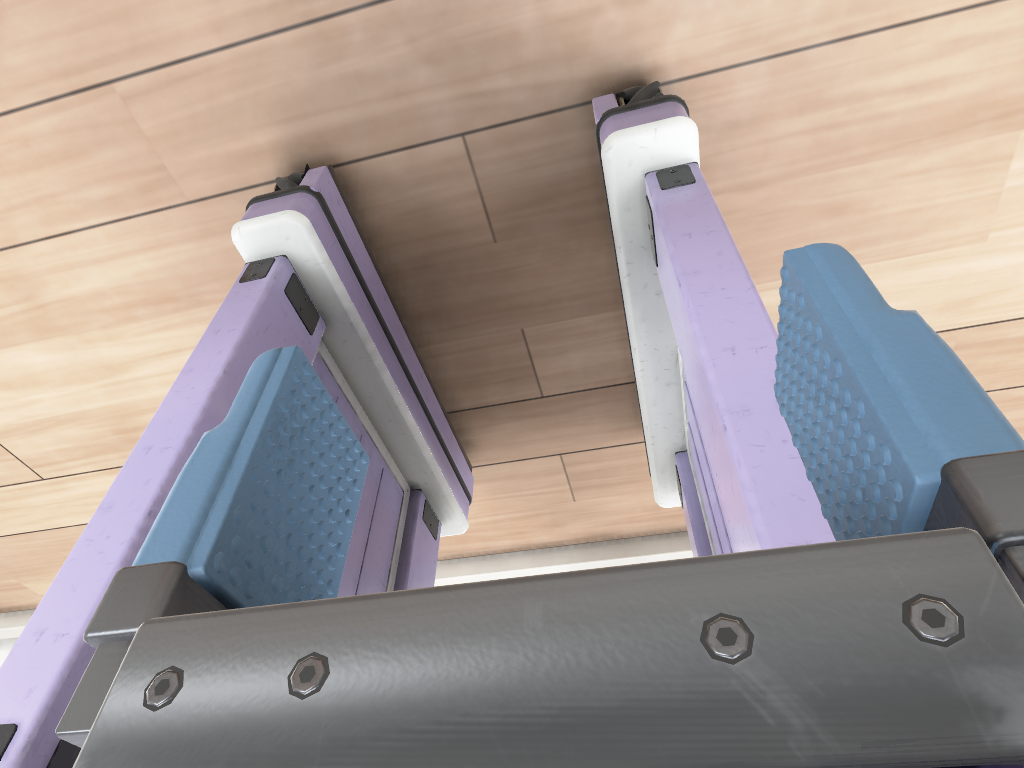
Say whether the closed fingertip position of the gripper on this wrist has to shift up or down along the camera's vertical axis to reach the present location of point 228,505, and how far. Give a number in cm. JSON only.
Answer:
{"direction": "down", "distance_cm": 2.2}

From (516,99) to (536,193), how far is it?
14.0cm

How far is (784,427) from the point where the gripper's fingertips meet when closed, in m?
0.32

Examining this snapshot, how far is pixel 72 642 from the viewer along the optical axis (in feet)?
1.38

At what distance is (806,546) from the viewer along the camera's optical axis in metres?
0.06

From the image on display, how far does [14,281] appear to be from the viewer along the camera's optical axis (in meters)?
1.06

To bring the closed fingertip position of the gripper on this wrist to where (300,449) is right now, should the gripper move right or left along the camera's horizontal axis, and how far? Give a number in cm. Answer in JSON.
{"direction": "left", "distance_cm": 4.8}

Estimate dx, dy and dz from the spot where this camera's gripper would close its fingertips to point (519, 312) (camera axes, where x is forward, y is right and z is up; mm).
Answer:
(955, 6, 123)

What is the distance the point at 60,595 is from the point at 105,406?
96.8 centimetres

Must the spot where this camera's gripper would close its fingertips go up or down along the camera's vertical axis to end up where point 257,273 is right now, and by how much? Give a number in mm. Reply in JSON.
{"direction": "up", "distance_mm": 133}

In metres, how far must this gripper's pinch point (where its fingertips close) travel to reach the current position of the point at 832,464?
0.06

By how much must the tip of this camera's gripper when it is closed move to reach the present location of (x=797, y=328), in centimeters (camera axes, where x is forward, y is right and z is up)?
(-2.4, 4.3, 0.7)

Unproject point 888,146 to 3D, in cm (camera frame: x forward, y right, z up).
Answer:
(87.3, 53.4, 33.7)

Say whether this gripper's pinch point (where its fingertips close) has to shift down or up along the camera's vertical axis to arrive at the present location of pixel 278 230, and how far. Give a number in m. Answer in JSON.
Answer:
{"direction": "up", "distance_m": 0.186}

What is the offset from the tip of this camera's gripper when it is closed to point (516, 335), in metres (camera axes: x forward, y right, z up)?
(0.991, 0.001, 0.085)

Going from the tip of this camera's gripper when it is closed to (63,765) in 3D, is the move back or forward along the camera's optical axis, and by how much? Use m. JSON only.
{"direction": "forward", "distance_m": 0.262}

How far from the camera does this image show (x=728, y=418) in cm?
41.9

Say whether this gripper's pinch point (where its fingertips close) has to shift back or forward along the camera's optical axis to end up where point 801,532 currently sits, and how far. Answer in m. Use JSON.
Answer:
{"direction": "forward", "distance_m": 0.217}

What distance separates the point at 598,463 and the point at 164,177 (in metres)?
0.97

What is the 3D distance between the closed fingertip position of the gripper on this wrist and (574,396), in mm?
1102
